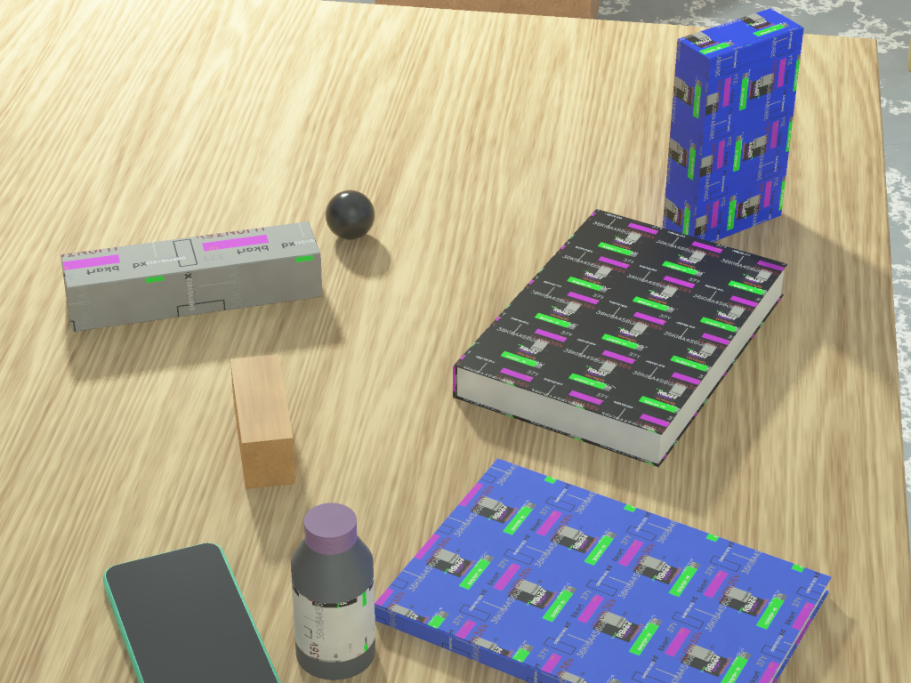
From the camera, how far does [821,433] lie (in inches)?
54.11

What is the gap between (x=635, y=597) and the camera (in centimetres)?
122.4

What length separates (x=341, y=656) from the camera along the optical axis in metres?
1.173

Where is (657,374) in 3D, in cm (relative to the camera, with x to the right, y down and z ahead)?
(13.9, 2.3, 138.0)

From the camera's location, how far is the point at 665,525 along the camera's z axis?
4.191 feet

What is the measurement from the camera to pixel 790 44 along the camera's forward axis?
4.918 ft

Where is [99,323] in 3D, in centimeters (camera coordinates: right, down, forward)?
(-26.0, -1.3, 146.6)

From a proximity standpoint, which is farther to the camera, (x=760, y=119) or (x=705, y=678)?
(x=760, y=119)

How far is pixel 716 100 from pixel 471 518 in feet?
1.309

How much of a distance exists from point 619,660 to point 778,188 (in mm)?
527

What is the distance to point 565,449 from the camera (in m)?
1.359

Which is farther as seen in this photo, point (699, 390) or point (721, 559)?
point (699, 390)

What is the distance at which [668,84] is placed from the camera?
5.806 ft

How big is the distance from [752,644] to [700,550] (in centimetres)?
8.6

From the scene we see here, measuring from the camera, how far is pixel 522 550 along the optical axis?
1.258m

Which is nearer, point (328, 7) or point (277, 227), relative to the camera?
point (277, 227)

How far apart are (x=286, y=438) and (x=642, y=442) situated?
0.238 meters
